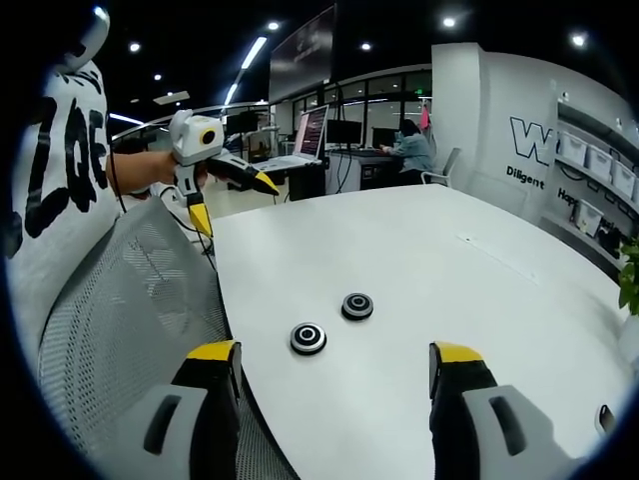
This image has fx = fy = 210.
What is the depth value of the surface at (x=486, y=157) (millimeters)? about 1582 mm
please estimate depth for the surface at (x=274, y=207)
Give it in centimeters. about 66.2 cm
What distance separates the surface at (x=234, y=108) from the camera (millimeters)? about 3823 mm
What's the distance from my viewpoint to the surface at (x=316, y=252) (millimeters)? about 429 mm
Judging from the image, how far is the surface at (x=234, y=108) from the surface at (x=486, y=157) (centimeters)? about 500.8 cm
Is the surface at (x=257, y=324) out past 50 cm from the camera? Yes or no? no
